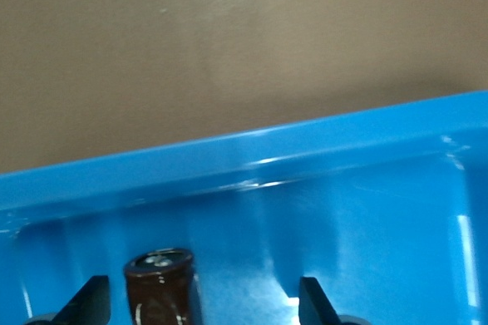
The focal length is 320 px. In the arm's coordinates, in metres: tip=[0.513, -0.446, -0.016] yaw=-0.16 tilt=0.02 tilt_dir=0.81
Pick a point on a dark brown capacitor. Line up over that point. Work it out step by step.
Dark brown capacitor: at (160, 277)
Spot straight below the gripper: (204, 294)
Error right in the image ≈ -0.015 m
Error up in the image ≈ 0.024 m
Image right, in the arm's axes = (cos(yaw), sin(yaw)) = (cos(-0.16), sin(-0.16)) = (0.987, -0.159)
Image up, in the arm's axes = (-sin(yaw), cos(yaw)) = (0.159, 0.987)
Move = error right · image right + error up · image up = -0.015 · (0.987, -0.159) + 0.024 · (0.159, 0.987) = (-0.011, 0.026) m
Goal = tip + move = (0.513, -0.446) + (-0.011, 0.026) = (0.502, -0.420) m
Distance to move = √((-0.011)² + 0.026²) = 0.028 m
Lined up before moving (within 0.02 m)? 0.028 ≥ 0.02, so no
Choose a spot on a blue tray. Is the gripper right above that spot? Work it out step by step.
Blue tray: at (367, 202)
Spot straight below the gripper: (204, 294)
Error right in the image ≈ 0.078 m
Error up in the image ≈ 0.047 m
Image right, in the arm's axes = (cos(yaw), sin(yaw)) = (cos(-0.16), sin(-0.16)) = (0.987, -0.159)
Image up, in the arm's axes = (-sin(yaw), cos(yaw)) = (0.159, 0.987)
Move = error right · image right + error up · image up = 0.078 · (0.987, -0.159) + 0.047 · (0.159, 0.987) = (0.084, 0.034) m
Goal = tip + move = (0.513, -0.446) + (0.084, 0.034) = (0.597, -0.412) m
Distance to move = √(0.084² + 0.034²) = 0.091 m
Lined up (within 0.02 m)? 0.091 ≥ 0.02, so no
